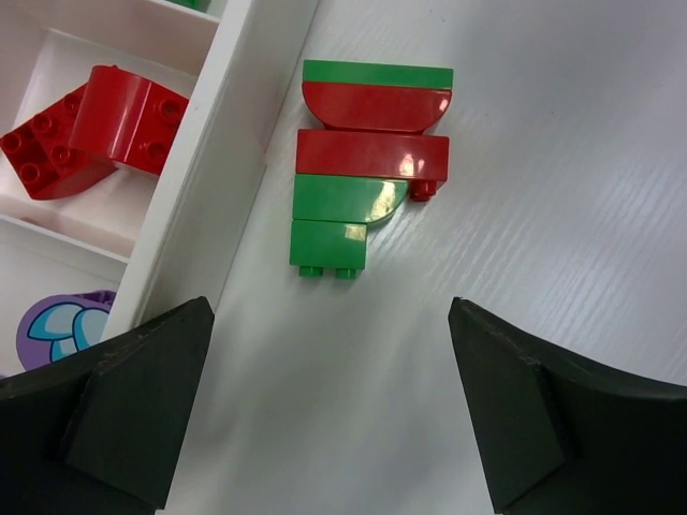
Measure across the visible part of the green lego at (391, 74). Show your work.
True size ≈ 6.3 cm
Endpoints: (303, 69), (452, 79)
Size in pixels = √((452 - 303)² + (79 - 69)²) = 149 px
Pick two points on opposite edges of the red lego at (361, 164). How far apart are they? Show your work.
True size ≈ 6.3 cm
Endpoints: (297, 161), (447, 169)
Size in pixels = √((447 - 297)² + (169 - 161)²) = 150 px
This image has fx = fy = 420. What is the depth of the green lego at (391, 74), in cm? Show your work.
Depth = focal length × true size / size in pixels = 420 × 6.3 / 149 = 17.8 cm
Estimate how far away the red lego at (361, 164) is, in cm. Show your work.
Depth = focal length × true size / size in pixels = 420 × 6.3 / 150 = 17.6 cm
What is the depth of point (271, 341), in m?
0.20
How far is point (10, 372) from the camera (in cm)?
20.1
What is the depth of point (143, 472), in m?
0.10
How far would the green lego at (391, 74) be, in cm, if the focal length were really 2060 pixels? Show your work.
Depth = focal length × true size / size in pixels = 2060 × 6.3 / 149 = 87.1 cm
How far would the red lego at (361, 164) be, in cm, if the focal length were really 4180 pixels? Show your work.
Depth = focal length × true size / size in pixels = 4180 × 6.3 / 150 = 175.6 cm
